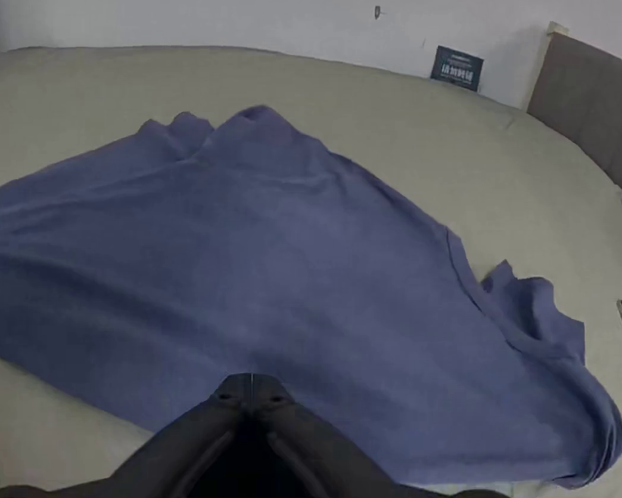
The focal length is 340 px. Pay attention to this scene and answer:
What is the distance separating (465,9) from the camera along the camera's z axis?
0.851 metres

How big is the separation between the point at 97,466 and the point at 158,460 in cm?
16.2

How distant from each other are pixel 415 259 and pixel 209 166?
23.6 centimetres

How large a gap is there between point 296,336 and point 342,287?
64mm

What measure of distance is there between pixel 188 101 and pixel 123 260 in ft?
1.340

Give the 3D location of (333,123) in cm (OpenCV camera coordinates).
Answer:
(4.2, -21.2, 54.9)

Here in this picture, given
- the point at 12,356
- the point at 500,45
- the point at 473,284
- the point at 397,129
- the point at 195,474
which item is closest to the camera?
the point at 195,474

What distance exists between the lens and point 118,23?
34.91 inches

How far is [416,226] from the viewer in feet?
1.161

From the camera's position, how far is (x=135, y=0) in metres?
0.839

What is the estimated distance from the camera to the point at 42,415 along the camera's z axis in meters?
0.162

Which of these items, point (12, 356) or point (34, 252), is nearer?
point (12, 356)

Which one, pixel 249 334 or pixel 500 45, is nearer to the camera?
pixel 249 334

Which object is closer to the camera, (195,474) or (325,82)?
(195,474)

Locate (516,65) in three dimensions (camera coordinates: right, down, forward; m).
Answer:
(0.748, -0.616, 0.944)

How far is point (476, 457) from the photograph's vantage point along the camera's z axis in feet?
0.672

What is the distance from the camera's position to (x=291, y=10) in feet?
2.923

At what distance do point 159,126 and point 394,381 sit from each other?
0.403m

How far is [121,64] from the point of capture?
715 mm

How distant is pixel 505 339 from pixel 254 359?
22.8 centimetres

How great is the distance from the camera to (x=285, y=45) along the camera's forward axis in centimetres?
96.8

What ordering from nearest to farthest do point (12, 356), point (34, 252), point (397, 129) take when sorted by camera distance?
point (12, 356) → point (34, 252) → point (397, 129)

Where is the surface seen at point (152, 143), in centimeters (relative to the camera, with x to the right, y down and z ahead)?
(-19.2, -12.9, 36.8)
